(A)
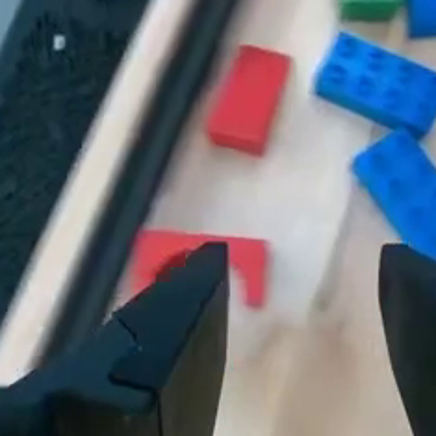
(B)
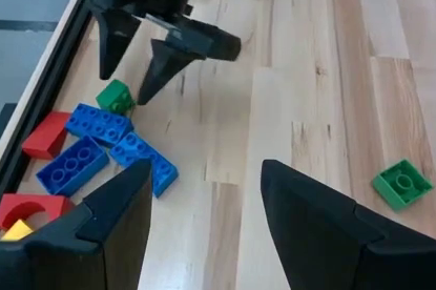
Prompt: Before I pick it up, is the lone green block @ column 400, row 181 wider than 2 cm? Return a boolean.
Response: true

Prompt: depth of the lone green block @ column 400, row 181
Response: about 29.9 cm

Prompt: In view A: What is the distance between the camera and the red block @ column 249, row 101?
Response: about 31.1 cm

